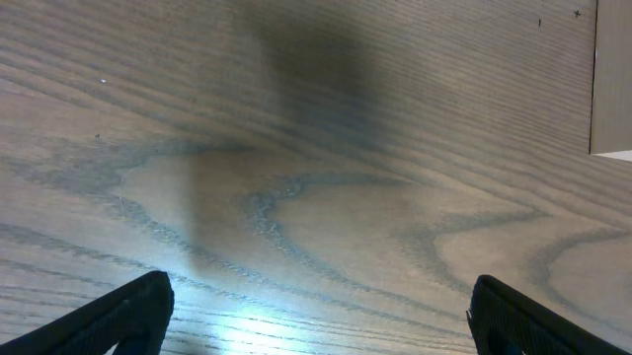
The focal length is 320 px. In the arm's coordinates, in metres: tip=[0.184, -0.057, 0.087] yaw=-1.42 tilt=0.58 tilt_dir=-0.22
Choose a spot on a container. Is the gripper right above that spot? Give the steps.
Container: pixel (615, 80)
Where the gripper would land: (277, 246)
Error right in the picture ≈ 0.242 m
Error up in the picture ≈ 0.118 m
Picture right, in the arm's axes = (cos(yaw), sin(yaw)) = (cos(-1.42), sin(-1.42)) = (0.150, -0.989)
Picture up, in the arm's axes = (-sin(yaw), cos(yaw)) = (0.989, 0.150)
Move = error right · picture right + error up · picture up = 0.242 · (0.150, -0.989) + 0.118 · (0.989, 0.150) = (0.153, -0.222) m
Goal = tip + move = (0.184, -0.057) + (0.153, -0.222) = (0.337, -0.279) m
Distance to move = √(0.153² + (-0.222)²) = 0.270 m
Lined up (within 0.02 m)? 0.270 ≥ 0.02, so no
